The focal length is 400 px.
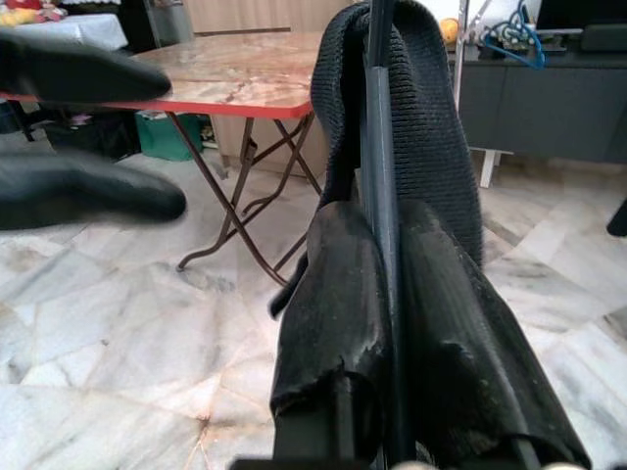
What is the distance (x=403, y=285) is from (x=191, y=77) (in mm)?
980

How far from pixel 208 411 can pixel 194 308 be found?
378 millimetres

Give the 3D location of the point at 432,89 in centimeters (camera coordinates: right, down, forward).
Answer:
(3.5, -4.3, 11.8)

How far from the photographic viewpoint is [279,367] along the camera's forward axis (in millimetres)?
65

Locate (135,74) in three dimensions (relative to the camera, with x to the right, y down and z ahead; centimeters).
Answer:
(-8.3, -7.3, 18.0)

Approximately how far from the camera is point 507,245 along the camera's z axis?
1382 millimetres

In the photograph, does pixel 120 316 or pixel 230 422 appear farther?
pixel 120 316

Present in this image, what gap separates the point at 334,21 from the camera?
0.11 metres

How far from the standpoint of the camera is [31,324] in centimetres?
127.2

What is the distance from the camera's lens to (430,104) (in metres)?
0.12

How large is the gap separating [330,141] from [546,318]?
3.940ft

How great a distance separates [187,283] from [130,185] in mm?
1310

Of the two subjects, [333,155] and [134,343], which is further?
[134,343]

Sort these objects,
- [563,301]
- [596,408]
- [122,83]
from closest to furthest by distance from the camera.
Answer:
[122,83], [596,408], [563,301]

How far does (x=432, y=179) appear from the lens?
118mm

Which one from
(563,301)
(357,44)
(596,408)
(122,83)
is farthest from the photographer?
(563,301)

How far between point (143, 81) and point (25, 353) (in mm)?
1332

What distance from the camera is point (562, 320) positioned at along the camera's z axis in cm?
109.0

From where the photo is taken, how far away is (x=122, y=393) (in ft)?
3.35

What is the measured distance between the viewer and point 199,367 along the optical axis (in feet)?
3.49

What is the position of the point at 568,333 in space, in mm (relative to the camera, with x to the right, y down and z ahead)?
(674, 265, 1052)

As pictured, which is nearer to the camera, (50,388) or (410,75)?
(410,75)

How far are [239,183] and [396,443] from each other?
1089 millimetres
